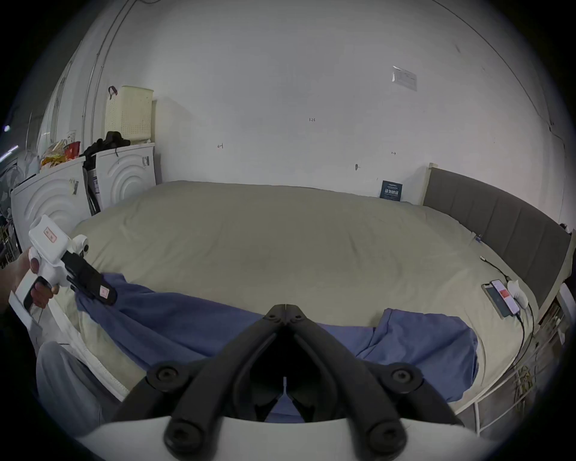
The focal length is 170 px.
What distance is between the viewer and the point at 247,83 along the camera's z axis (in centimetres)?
86.6

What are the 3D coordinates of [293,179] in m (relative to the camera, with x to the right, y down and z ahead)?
(0.038, -0.357, 1.146)

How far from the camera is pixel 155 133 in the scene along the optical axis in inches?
40.82

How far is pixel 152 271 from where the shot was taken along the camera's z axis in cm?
28.1

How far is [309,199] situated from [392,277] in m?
0.558

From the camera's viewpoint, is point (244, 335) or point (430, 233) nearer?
point (244, 335)

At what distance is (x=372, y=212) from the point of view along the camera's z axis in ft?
2.289

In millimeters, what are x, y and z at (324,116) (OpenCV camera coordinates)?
(238, -752, 939)

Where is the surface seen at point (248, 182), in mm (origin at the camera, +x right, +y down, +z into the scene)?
(-287, -348, 1187)

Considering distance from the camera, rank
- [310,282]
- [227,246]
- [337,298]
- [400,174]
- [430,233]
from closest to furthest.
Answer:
[337,298]
[310,282]
[227,246]
[430,233]
[400,174]

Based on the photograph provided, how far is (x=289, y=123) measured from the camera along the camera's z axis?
3.228 feet

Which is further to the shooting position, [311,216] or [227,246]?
[311,216]

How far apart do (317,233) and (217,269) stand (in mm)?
291

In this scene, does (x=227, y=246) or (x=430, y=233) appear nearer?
(x=227, y=246)

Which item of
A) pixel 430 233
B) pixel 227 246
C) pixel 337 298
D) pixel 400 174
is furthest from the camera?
pixel 400 174

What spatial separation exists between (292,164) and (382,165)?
25.12 inches

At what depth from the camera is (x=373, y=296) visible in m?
0.280

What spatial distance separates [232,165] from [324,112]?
738mm

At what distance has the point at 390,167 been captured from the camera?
1029mm

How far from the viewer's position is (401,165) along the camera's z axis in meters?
1.009

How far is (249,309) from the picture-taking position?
246mm

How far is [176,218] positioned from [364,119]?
121.0 centimetres

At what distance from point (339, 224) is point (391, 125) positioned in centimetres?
96.4
